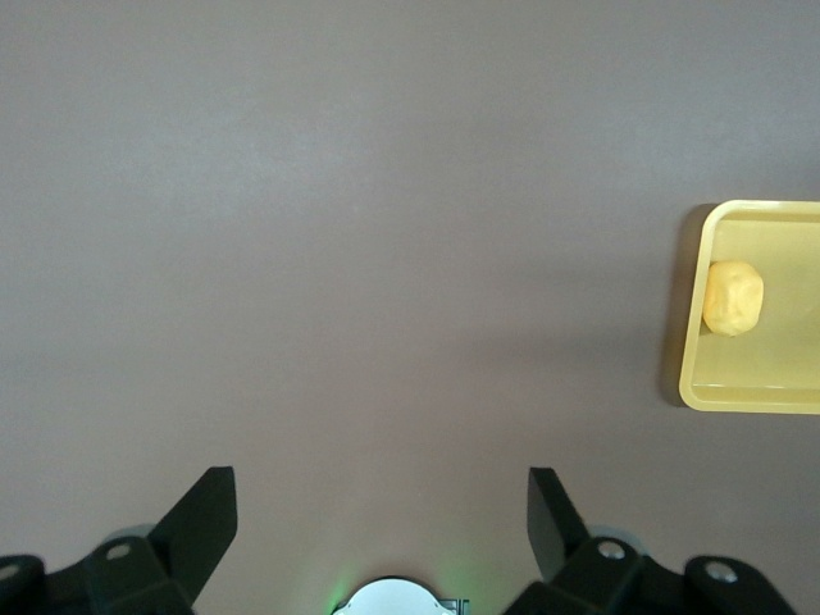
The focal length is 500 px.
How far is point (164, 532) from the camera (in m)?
0.116
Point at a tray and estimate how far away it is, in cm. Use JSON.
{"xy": [769, 385], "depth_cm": 64.1}
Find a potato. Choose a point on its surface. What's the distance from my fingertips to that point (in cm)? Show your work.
Where the fingertips would meet: at (382, 500), depth ≈ 16.4 cm
Potato: at (733, 296), depth ≈ 57.3 cm
Ahead = object depth − fingertip depth = 57.3 − 16.4 = 40.9 cm
Right of the fingertips ≈ 38.2 cm
Down from the fingertips ≈ -8.1 cm
Distance = √(ahead² + right² + down²) = √(40.9² + 38.2² + (-8.1)²) = 56.5 cm
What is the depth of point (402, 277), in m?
0.625
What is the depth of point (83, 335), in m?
0.655
